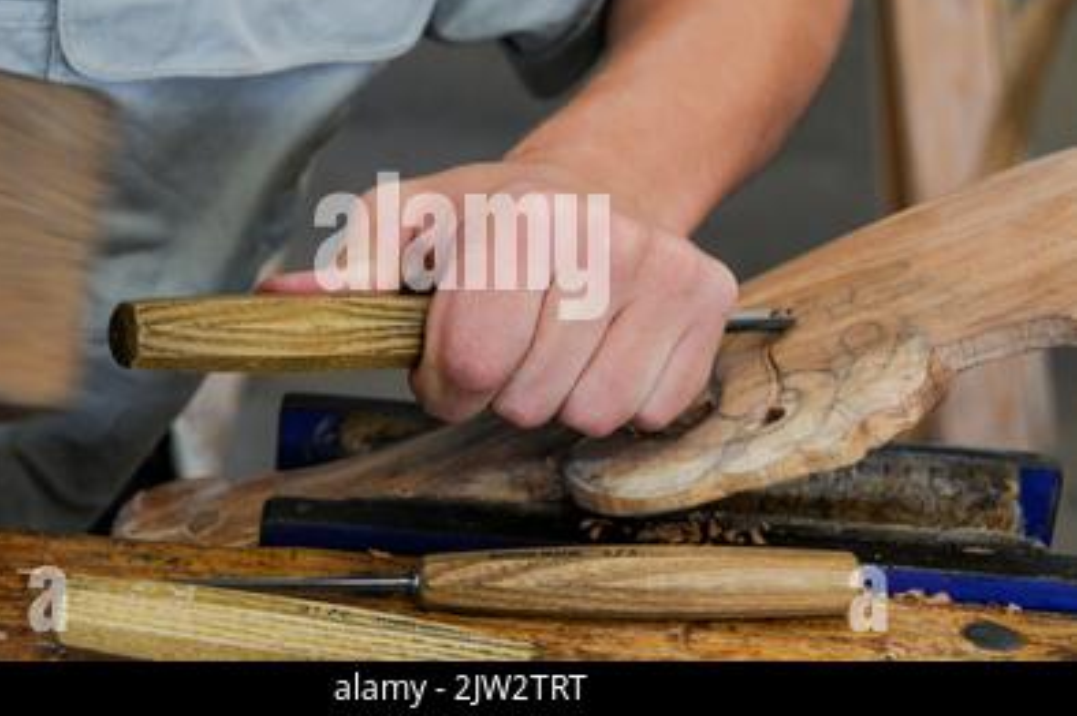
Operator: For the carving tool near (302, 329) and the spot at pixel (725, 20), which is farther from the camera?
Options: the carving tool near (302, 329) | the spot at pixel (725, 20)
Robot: the spot at pixel (725, 20)
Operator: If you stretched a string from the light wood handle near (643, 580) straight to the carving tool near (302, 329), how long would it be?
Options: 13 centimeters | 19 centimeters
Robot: 13 centimeters
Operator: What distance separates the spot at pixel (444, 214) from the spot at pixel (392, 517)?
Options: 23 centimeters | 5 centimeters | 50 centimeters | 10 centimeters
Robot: 10 centimeters
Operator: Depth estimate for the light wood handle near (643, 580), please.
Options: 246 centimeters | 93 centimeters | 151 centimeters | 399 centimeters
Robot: 93 centimeters
